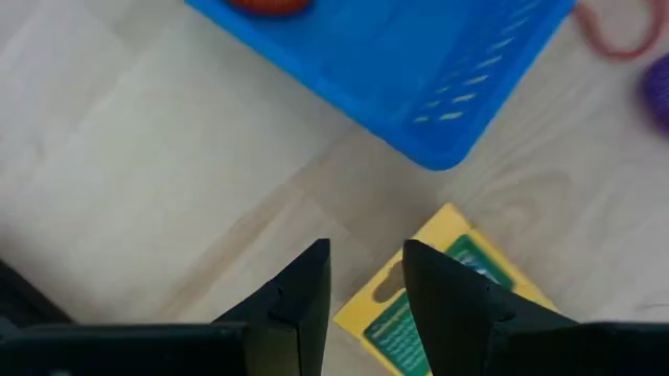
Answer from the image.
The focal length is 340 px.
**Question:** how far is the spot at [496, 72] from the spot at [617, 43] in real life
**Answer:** roughly 9.5 centimetres

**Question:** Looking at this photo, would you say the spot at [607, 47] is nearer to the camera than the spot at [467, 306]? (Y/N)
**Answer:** N

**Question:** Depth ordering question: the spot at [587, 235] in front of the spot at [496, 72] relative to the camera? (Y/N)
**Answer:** N

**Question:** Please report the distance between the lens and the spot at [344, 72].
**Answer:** roughly 14.5 centimetres

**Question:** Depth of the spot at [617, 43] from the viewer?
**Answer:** roughly 14.5 centimetres

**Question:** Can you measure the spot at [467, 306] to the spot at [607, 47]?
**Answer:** roughly 14.8 centimetres

